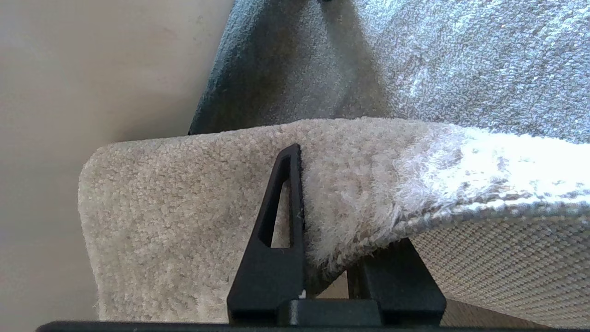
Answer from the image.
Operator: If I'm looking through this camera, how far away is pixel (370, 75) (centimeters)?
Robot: 32.8 cm.
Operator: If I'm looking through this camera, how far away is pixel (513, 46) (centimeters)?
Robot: 24.8 cm.
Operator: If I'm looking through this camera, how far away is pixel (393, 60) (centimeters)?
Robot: 31.1 cm.
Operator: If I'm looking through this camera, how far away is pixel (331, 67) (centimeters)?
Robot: 36.1 cm.
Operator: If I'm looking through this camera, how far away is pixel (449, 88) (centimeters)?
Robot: 28.0 cm.
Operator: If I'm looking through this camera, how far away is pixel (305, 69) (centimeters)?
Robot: 38.9 cm.
